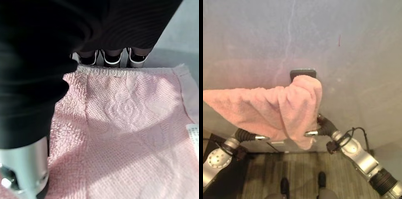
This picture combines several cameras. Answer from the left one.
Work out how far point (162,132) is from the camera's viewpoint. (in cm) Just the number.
11.9

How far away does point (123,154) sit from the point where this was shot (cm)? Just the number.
10.1

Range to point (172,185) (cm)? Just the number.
10.2

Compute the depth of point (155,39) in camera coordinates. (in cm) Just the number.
8.8

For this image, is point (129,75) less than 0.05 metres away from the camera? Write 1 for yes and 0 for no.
0

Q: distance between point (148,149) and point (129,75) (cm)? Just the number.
7.3

